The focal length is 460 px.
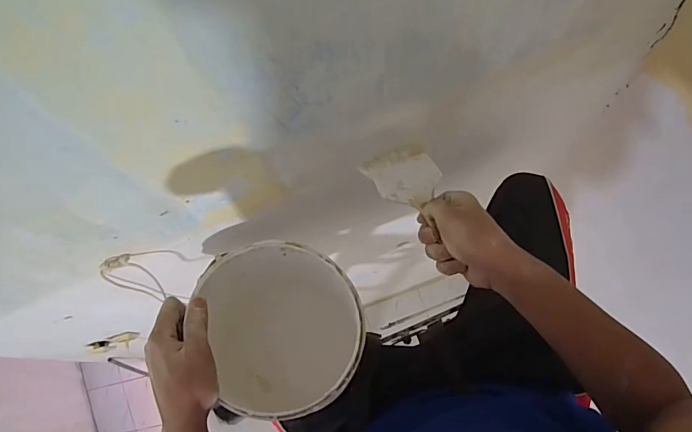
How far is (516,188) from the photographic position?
2.408ft

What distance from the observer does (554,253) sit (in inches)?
24.90

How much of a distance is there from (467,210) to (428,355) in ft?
0.840

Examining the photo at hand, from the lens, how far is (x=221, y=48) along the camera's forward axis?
33.4 centimetres

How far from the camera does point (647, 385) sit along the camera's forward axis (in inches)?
12.68

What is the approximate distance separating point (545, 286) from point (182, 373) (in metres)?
0.339

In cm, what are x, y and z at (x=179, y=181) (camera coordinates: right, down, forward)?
(-19.3, -3.9, 50.8)

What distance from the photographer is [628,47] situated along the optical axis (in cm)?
57.5

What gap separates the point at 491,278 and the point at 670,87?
517 millimetres

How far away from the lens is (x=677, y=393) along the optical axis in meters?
0.313

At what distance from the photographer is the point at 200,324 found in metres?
0.421

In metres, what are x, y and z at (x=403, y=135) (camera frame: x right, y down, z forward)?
(0.075, -0.105, 0.589)

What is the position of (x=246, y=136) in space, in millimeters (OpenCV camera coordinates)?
(-105, -84, 472)

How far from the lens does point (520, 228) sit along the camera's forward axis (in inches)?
27.56

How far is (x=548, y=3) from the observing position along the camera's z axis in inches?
16.55
